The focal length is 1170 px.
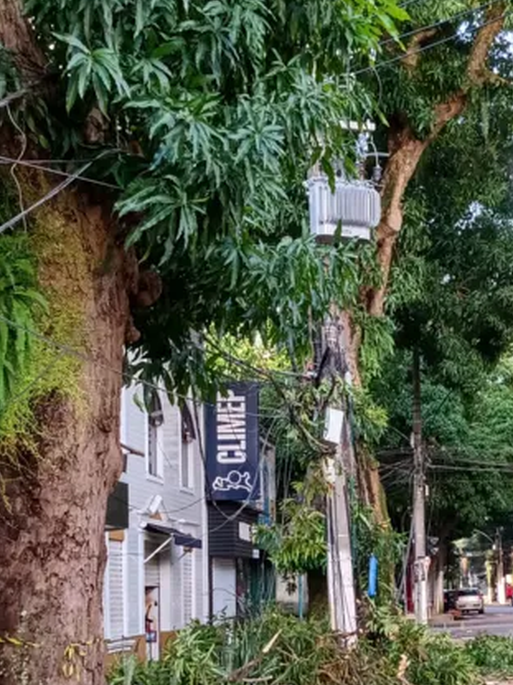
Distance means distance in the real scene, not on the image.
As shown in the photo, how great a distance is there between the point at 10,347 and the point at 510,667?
1513cm

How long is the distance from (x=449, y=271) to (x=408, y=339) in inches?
69.2

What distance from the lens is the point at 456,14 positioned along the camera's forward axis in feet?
49.1

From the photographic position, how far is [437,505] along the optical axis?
133 feet

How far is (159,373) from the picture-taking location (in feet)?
28.2

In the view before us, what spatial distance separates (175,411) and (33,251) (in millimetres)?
15177

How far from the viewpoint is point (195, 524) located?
23.7 metres

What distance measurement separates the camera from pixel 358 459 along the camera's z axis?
57.2 feet

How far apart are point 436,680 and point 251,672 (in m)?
4.64

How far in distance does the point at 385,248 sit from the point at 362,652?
263 inches

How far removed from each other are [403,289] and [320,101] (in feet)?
39.2

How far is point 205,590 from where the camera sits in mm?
24868

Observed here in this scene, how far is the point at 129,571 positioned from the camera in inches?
694

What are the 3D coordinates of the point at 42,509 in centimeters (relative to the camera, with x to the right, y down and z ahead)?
(-116, 91, 641)

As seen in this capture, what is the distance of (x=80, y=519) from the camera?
6511 millimetres

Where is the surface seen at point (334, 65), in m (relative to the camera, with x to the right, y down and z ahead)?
(0.51, -1.74, 7.86)

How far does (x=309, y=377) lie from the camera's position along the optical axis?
43.9 ft

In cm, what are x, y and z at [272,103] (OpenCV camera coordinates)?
(11, -129, 674)
